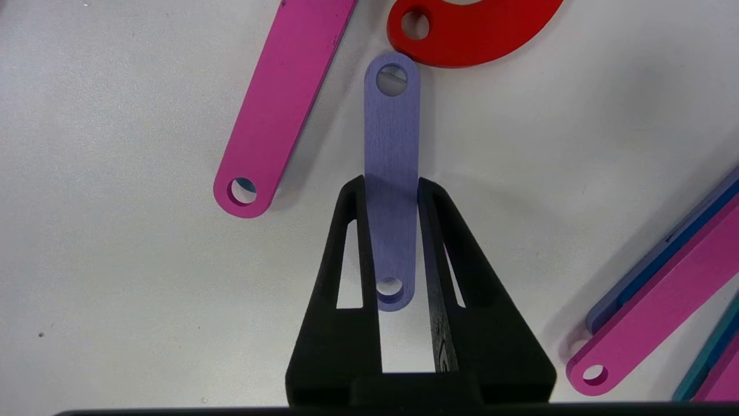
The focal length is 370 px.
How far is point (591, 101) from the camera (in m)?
0.127
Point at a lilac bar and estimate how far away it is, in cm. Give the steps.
Pixel: (392, 145)
Endpoints: (388, 311), (393, 52)
Size in the image = sqrt((393 - 388)**2 + (311 - 52)**2) = 259 px
Real size ~ 8.5 cm
Distance = focal length * real size / size in the image = 370 * 8.5 / 259 = 12.1 cm
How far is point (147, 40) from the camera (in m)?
0.121
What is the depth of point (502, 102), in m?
0.127
